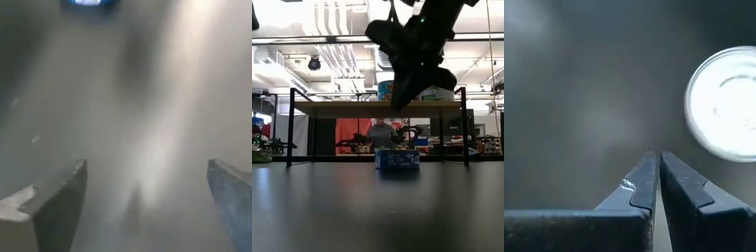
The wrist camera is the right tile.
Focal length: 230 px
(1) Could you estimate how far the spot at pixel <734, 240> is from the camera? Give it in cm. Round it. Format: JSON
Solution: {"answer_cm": 4}
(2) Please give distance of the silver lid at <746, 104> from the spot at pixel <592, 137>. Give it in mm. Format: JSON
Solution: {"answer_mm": 144}
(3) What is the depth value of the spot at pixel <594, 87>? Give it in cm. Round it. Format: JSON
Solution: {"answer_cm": 23}
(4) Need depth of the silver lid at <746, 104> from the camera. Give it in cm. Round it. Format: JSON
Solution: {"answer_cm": 20}
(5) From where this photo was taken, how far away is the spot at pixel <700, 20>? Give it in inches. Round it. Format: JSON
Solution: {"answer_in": 8}
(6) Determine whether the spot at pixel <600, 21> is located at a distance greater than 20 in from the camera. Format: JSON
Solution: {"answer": false}
